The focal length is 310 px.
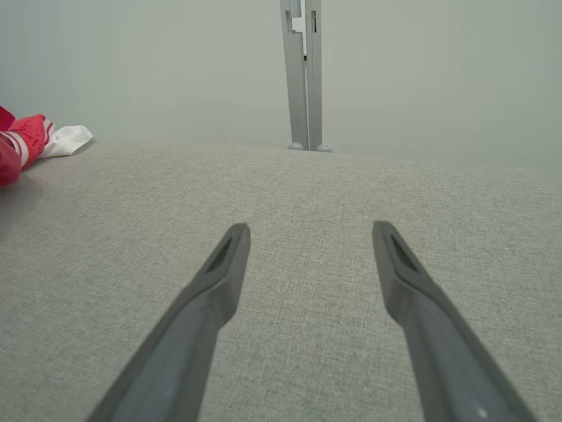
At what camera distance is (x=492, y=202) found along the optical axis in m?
0.264

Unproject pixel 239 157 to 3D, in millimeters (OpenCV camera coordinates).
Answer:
(-52, -66, 392)

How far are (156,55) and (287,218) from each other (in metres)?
0.648

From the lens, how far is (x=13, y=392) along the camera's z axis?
0.171 m

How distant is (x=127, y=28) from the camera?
699 millimetres

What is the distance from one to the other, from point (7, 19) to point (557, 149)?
4.319ft

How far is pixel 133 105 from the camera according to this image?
824 mm

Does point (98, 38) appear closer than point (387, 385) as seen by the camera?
No

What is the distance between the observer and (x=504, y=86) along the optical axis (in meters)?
0.512

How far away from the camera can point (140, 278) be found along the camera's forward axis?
22.6 cm

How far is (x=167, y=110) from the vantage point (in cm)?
79.4

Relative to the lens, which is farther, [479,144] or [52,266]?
[479,144]

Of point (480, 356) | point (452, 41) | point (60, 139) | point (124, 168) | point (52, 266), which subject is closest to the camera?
point (480, 356)

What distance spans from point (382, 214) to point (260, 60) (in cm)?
51.0

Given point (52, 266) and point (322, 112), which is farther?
point (322, 112)

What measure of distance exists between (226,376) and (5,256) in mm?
228

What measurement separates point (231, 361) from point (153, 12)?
740 millimetres

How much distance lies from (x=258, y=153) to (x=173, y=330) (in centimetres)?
35.1

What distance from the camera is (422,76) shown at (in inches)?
21.67

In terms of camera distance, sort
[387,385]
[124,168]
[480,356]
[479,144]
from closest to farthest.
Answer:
[480,356]
[387,385]
[124,168]
[479,144]

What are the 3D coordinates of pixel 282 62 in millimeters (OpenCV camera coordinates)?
(4, -303, 625)

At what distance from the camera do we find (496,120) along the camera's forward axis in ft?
1.797

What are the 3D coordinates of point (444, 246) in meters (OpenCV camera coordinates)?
(0.121, 0.026, 0.222)
